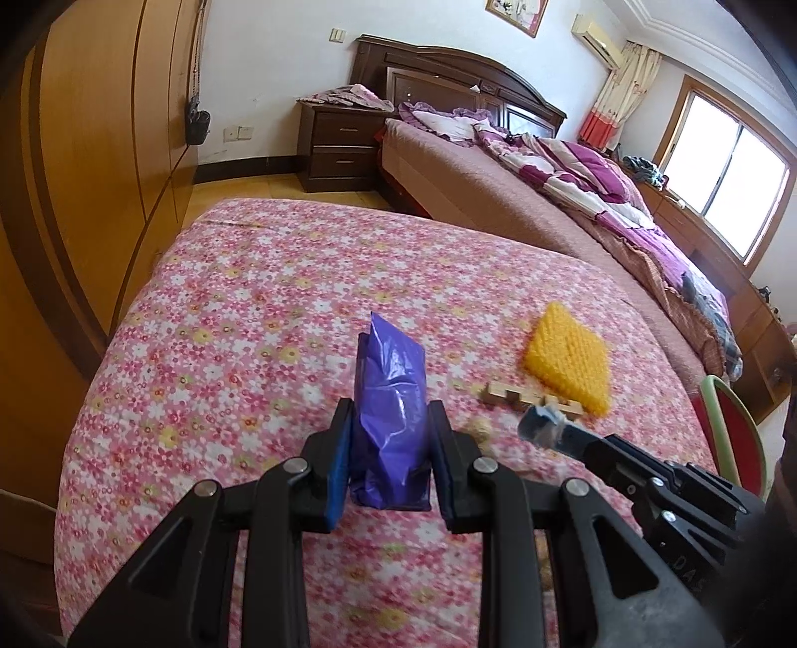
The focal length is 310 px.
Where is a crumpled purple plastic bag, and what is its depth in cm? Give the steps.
Location: (391, 399)
Edges: (355, 411), (427, 411)
Span in pixels = 427 - 355 = 72 px
Actual span ≈ 2.6 cm
Depth = focal length · actual span / span in pixels = 310 · 2.6 / 72 = 11.2 cm
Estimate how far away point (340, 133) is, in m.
1.366
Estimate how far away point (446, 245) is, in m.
0.304
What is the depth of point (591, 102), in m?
2.086
